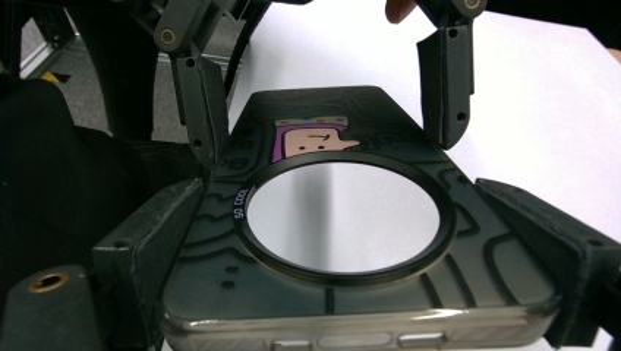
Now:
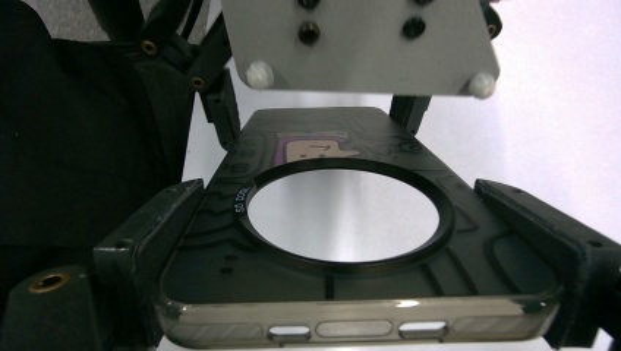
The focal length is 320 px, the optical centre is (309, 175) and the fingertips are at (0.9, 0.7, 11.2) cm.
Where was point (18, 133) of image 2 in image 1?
[6, 183]
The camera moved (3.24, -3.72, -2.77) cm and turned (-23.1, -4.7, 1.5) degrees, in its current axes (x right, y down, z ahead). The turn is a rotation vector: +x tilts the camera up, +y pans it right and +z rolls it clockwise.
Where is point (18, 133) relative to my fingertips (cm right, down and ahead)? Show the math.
Same point in image 1: (6, 183)
Lens distortion: small
With the camera's turn undone = (6, 183) rotated by (23.1, 4.7, -1.5) degrees = (33, 60)
Parallax in y = 60 - 133 = -73 px
Pixels from centre = 60 - 175 = -115 px
Depth = (focal length × move down - pixels from centre × move ahead) / parallax = (320 × (-3.72) - (-115) × (-2.77)) / (-73) = (-1190.4 - 318.55) / (-73) = -1508.95 / (-73) = 20.7 cm
Right of the camera ≈ -19.1 cm
Down from the camera ≈ -2.7 cm
Offset = (right, down, depth) - fingertips = (-19.1, -2.7, 20.7) - (0.9, 0.7, 11.2) = (-20.0, -3.4, 9.5) cm
Would closing now pinch that exact spot? no
